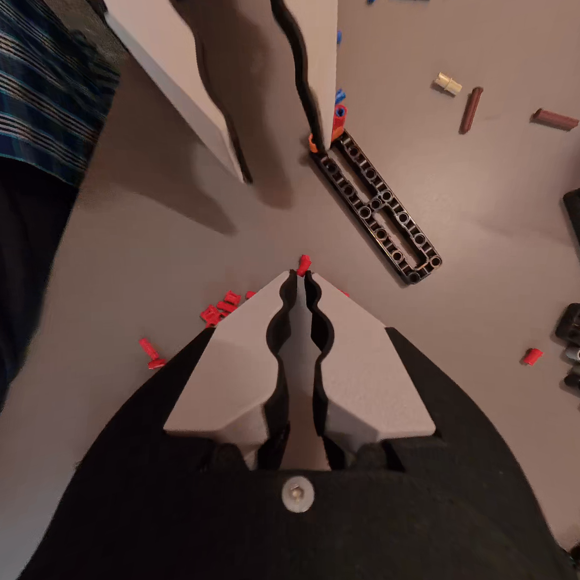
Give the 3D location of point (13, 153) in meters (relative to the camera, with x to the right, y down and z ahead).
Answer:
(-0.139, -0.068, 0.151)

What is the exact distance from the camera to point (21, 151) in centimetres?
15.4

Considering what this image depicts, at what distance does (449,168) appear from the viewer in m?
0.169

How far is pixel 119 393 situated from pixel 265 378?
15.7 cm

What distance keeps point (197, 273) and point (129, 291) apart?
0.046 metres

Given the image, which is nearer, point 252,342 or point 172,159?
point 252,342

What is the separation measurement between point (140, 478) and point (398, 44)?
0.238 metres

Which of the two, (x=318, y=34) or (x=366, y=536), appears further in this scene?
(x=318, y=34)

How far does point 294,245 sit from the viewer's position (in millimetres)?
176

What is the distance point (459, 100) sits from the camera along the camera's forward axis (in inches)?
6.63

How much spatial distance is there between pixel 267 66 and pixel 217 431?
204mm

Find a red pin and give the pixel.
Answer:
(303, 263)

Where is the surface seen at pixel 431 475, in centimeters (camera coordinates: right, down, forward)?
(2.8, 3.7, 5.3)

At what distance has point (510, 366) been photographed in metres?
0.164

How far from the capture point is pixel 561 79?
16.3cm

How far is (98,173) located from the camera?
0.612 feet

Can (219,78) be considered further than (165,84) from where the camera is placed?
Yes

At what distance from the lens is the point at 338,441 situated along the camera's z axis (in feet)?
0.236
